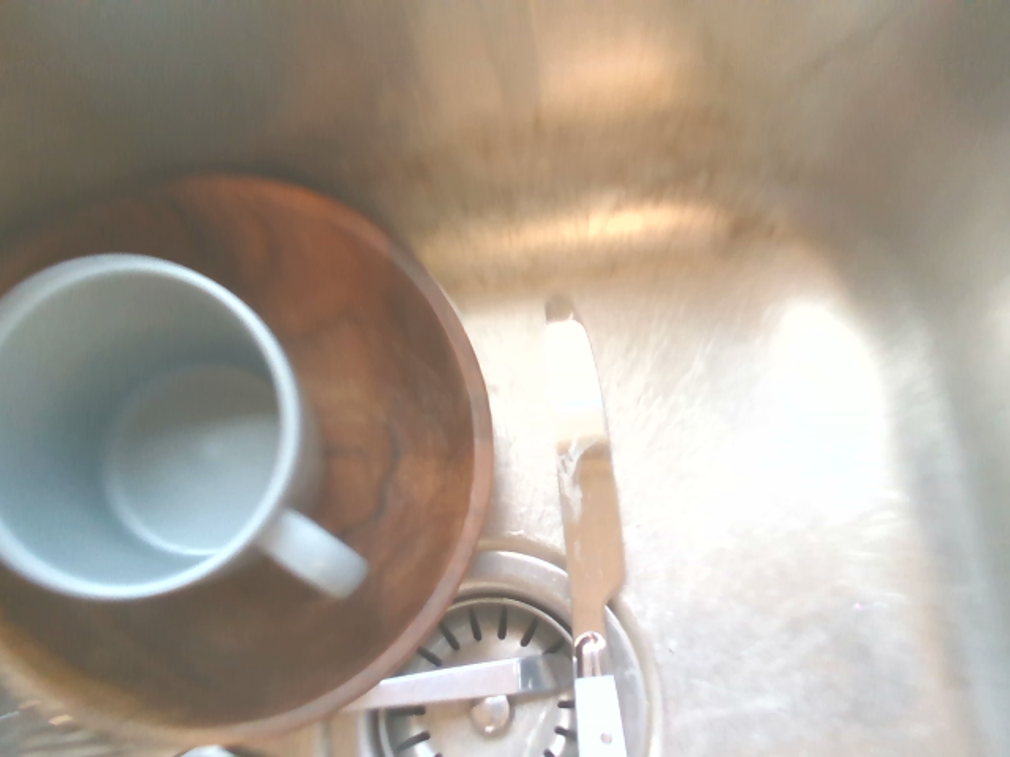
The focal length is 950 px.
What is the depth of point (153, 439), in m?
0.34
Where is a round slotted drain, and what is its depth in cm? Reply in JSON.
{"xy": [485, 630], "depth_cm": 34.3}
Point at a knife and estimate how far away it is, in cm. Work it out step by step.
Location: (591, 513)
Opposite edges: (564, 528), (619, 524)
Size in pixels = √((619 - 564)² + (528 - 524)²) = 55 px
Physical size ≈ 2.0 cm
Depth = focal length · physical size / size in pixels = 950 · 2.0 / 55 = 34.5 cm
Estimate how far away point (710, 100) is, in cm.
32.2
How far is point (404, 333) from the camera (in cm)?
33.1
